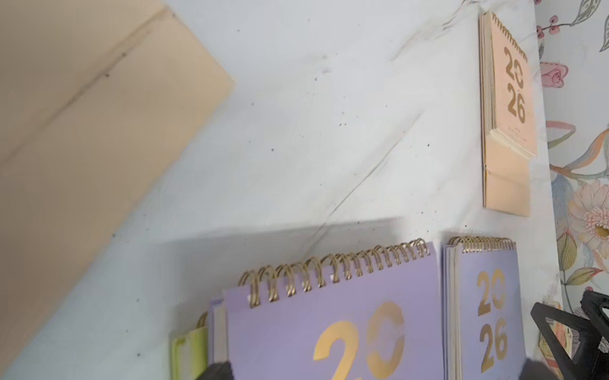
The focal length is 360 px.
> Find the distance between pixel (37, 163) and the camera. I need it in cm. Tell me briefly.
The camera sees pixel (37, 163) at a depth of 12.8 cm.
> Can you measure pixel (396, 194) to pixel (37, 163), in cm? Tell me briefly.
The 3D distance between pixel (396, 194) and pixel (37, 163) comes to 19.0 cm.
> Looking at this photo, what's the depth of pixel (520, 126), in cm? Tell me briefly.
The z-distance from the camera to pixel (520, 126) is 40.6 cm.
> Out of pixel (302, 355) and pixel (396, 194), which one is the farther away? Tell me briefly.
Of pixel (302, 355) and pixel (396, 194), the one with the larger depth is pixel (396, 194).
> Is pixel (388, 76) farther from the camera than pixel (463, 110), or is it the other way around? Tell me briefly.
Of pixel (388, 76) and pixel (463, 110), the more remote from the camera is pixel (463, 110).
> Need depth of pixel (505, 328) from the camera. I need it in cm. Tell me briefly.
The distance between the lens and pixel (505, 328) is 33.1 cm.
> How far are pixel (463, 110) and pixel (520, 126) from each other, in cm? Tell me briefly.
The Euclidean distance from pixel (463, 110) to pixel (520, 126) measures 13.2 cm.
